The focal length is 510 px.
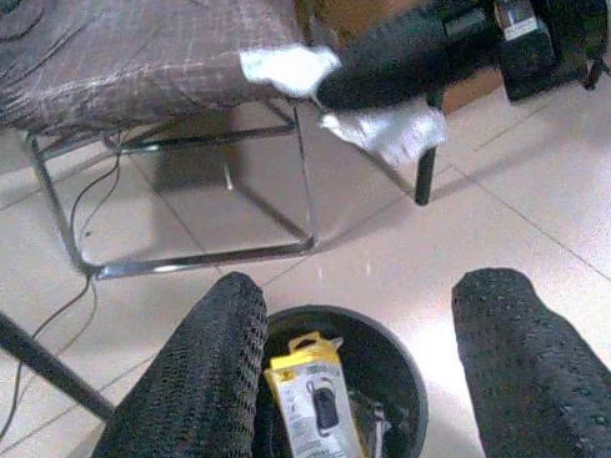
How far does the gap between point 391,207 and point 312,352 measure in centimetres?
45.7

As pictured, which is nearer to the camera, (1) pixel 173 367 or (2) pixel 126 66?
(1) pixel 173 367

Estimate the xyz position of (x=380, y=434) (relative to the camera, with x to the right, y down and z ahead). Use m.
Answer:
(0.101, 0.279, 0.671)

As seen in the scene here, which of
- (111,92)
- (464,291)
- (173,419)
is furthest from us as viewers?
(111,92)

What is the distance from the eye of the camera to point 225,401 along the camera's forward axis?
6.9 centimetres

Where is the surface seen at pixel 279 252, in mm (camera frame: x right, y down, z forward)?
(-50, 47, 965)

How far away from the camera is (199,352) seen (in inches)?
2.84

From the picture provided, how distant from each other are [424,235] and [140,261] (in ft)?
1.787

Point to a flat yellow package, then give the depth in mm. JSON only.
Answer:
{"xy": [315, 416], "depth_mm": 637}

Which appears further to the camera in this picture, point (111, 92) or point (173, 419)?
point (111, 92)

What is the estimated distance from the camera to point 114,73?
677mm

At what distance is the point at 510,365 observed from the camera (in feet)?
0.244

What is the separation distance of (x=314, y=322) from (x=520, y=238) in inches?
20.22

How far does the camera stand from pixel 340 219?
1.011m

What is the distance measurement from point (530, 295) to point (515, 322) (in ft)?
0.033

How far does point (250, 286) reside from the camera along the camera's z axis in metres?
0.100

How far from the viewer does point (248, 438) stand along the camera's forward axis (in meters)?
0.080

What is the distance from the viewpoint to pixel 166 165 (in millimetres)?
1130
